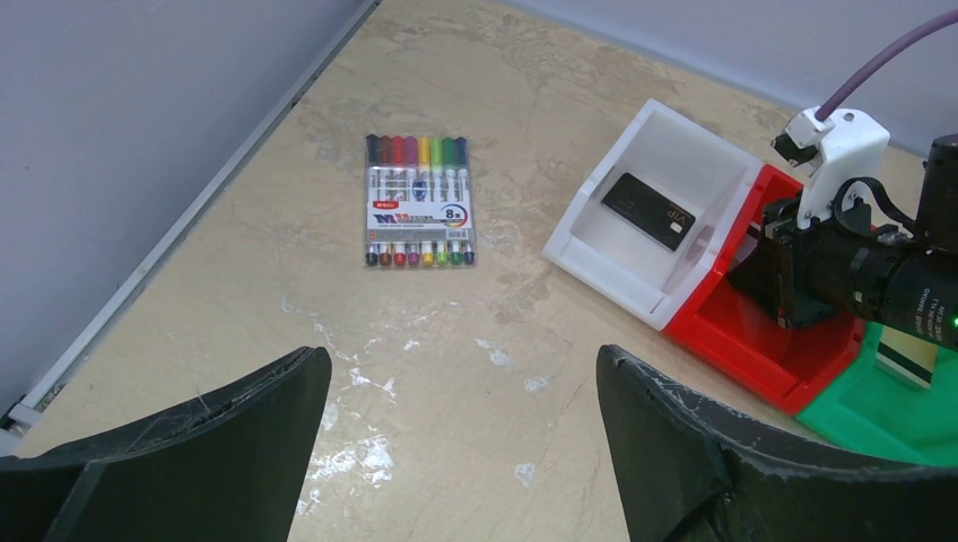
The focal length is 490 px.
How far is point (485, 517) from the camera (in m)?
0.346
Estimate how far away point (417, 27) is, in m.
0.579
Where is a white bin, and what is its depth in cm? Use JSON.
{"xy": [684, 160], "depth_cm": 46.7}
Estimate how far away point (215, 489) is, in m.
0.085
